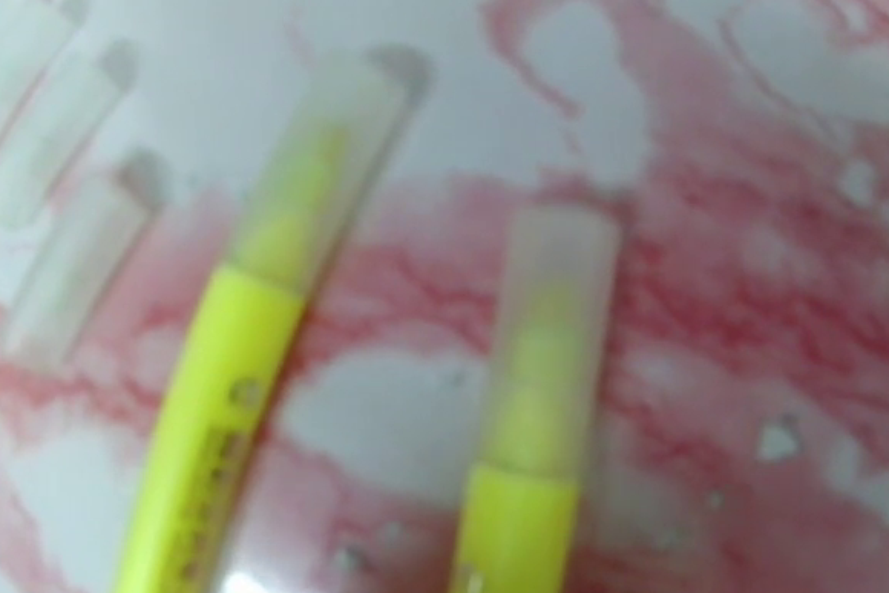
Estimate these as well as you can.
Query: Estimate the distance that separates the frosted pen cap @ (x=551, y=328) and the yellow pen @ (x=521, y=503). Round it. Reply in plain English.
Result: Just about 1 inch.
